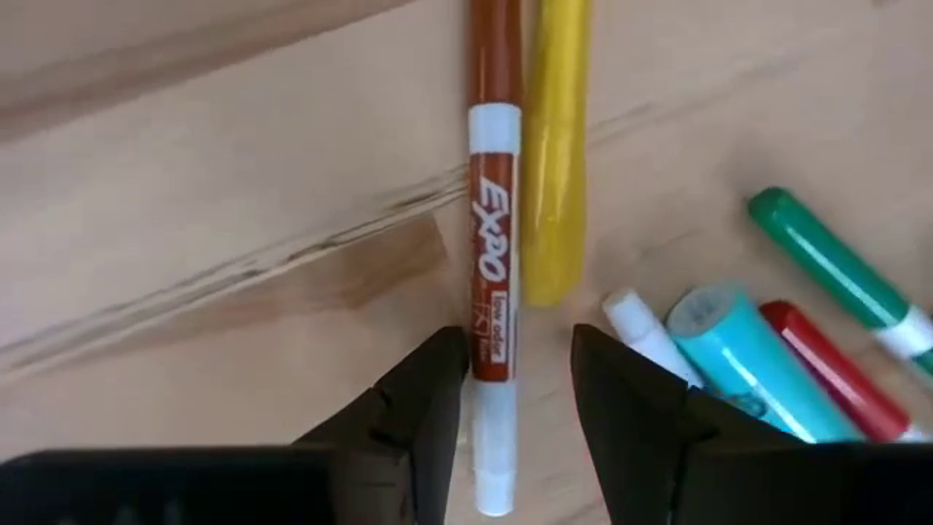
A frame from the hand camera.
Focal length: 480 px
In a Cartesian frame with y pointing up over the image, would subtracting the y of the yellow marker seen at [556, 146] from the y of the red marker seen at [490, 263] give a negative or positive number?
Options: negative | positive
negative
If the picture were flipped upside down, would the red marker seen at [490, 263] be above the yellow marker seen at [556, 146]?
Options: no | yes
yes
